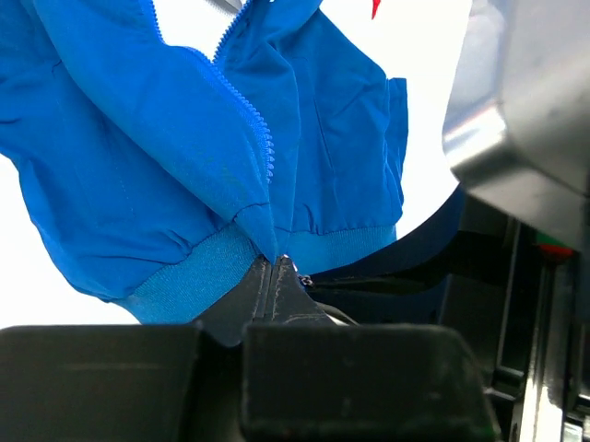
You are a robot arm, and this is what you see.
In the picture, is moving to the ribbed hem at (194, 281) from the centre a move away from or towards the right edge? away from
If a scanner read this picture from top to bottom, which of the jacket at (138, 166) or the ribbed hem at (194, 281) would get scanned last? the ribbed hem
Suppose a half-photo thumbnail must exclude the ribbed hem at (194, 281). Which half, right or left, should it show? right
